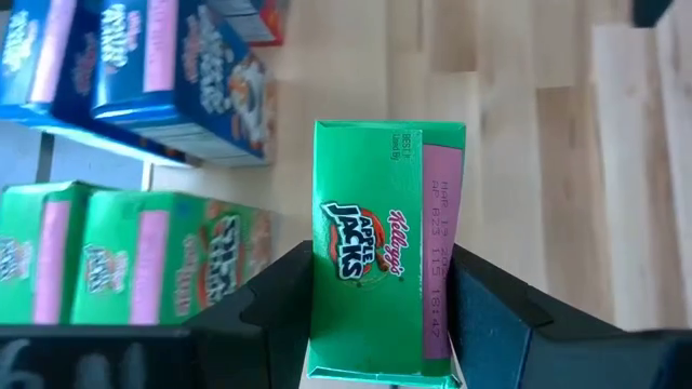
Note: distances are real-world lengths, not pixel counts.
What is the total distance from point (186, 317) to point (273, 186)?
0.129 metres

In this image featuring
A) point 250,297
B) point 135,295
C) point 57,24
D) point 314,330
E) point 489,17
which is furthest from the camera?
point 489,17

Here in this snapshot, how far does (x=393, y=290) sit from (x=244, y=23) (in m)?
0.243

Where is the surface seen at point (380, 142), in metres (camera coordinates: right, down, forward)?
(0.008, -0.014, 0.090)

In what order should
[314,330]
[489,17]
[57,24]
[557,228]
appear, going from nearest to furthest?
[314,330] < [57,24] < [557,228] < [489,17]

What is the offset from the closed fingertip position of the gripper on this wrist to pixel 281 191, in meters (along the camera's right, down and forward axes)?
(-0.061, -0.023, 0.157)

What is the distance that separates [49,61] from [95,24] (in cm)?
3.0

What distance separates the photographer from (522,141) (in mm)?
278

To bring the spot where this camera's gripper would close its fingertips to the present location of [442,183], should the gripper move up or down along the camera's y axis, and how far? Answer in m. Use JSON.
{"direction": "up", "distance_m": 0.023}

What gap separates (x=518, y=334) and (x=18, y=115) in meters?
0.238

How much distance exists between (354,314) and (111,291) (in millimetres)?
119

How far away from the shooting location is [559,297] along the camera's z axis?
258 mm

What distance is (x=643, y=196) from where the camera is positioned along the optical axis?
255 millimetres

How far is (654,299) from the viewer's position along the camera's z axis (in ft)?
0.802

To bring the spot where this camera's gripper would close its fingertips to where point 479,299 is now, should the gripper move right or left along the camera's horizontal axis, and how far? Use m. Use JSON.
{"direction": "right", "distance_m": 0.019}

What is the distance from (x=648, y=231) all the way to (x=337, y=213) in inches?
10.74

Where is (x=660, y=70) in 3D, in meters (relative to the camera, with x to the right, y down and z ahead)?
(0.237, -0.096, 0.263)

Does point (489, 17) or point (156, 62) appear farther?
point (489, 17)

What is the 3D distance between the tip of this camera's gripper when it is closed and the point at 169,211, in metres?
0.097

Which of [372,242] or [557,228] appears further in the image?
[557,228]

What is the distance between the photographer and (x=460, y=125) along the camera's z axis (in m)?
0.092

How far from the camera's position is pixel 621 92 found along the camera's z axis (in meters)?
0.267

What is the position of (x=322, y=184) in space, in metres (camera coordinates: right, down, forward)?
(-0.007, -0.004, 0.093)

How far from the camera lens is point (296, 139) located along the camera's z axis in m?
0.271

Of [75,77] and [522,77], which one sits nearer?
[75,77]

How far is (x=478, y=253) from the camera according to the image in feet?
0.900

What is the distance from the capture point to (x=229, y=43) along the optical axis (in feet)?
0.683
